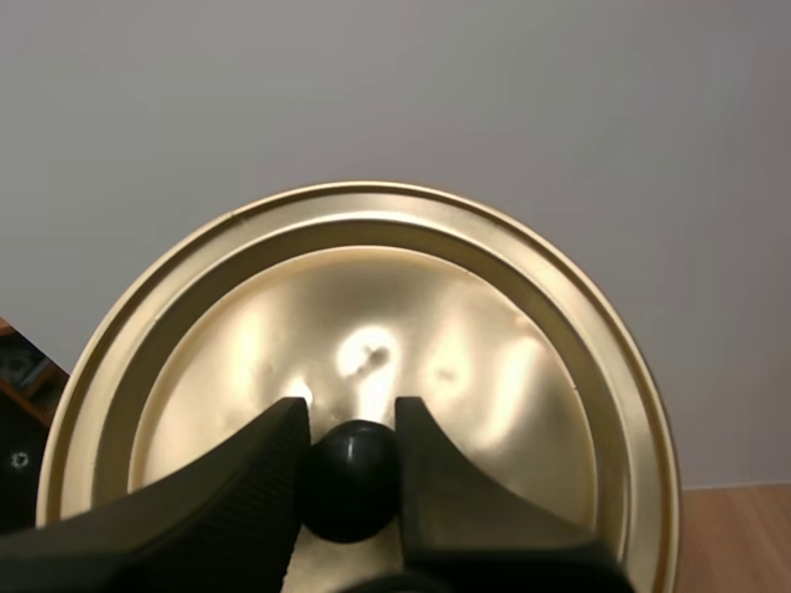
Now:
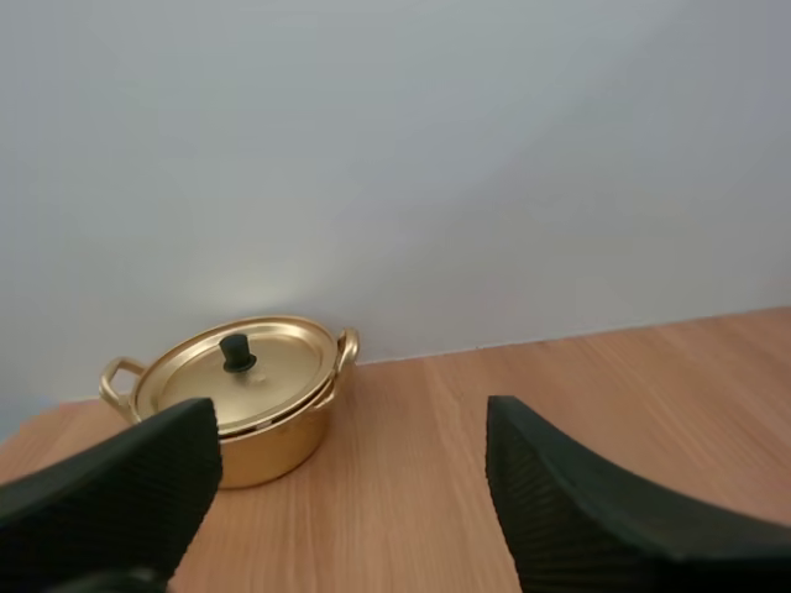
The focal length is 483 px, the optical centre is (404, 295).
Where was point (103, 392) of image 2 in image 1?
out of view
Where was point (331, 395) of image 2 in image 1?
out of view
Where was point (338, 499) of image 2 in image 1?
out of view
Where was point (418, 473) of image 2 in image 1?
out of view
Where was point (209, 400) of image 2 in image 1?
on the gripper
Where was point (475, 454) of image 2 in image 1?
out of view
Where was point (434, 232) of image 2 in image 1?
[759, 419]
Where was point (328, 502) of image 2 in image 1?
out of view
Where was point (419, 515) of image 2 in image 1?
out of view
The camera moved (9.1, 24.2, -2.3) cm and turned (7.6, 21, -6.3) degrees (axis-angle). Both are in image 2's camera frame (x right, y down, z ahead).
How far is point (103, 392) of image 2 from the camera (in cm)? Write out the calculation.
Match in image 1: out of view, so can't triangulate
Depth by eye: about 36.3 cm
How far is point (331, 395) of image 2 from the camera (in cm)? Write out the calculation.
Match in image 1: out of view, so can't triangulate
Depth by eye: about 38.4 cm
